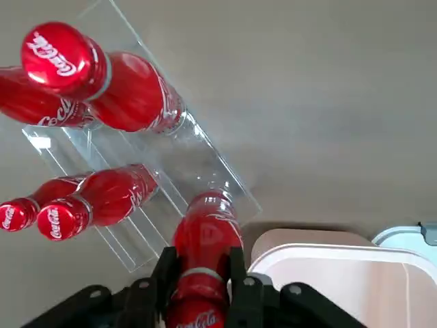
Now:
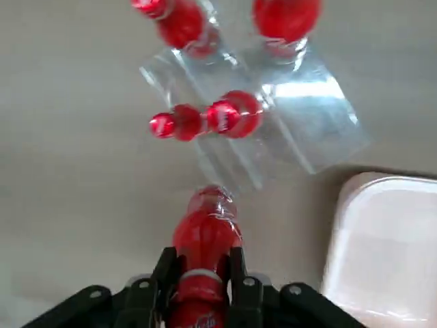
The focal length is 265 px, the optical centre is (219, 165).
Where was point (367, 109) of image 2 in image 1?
[265, 167]
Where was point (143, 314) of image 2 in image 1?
on the gripper
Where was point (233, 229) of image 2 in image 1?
moved
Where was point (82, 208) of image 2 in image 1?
out of view
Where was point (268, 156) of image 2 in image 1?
[174, 220]
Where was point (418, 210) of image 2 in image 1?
[323, 262]
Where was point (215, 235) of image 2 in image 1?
moved
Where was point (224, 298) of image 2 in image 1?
on the gripper
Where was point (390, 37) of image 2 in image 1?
[277, 100]
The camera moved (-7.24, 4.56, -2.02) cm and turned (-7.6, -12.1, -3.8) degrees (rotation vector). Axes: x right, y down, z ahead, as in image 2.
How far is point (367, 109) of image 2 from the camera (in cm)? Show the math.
In image 1: (265, 167)
Lens distortion: small
Without the rotation = (265, 167) rotated by (7.6, 12.1, 3.8) degrees = (327, 136)
Disparity in x = 327 - 367 = -40 px
Pixels from centre = 327 - 219 = 108 px
Depth = (focal length * move right - pixels from centre * move ahead) / disparity = (265 * (-7.24) - 108 * (-2.02)) / (-40) = (-1918.6 - (-218.16)) / (-40) = -1700.44 / (-40) = 42.5 cm
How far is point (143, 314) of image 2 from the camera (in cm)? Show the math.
In image 1: it moves with the camera, so can't triangulate
Depth by eye ~ 8.3 cm
